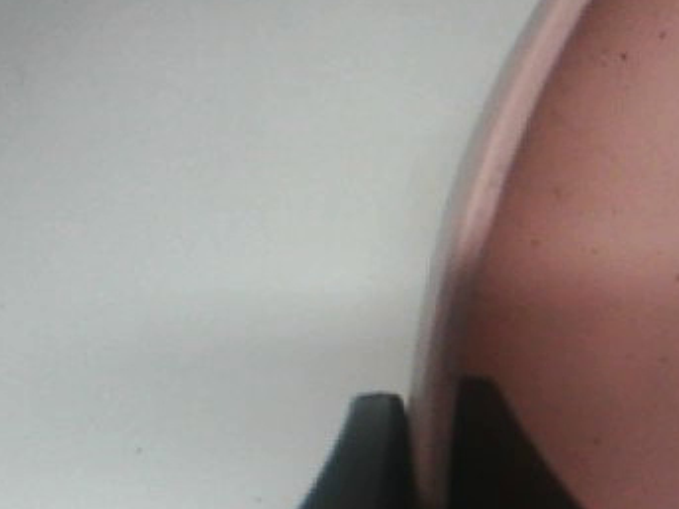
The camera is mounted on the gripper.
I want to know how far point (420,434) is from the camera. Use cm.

10.6 centimeters

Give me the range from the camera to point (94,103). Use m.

0.191 meters

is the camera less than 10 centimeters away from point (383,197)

no

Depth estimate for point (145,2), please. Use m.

0.191 meters

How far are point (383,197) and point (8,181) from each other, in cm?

7.1 centimeters

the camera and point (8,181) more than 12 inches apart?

no

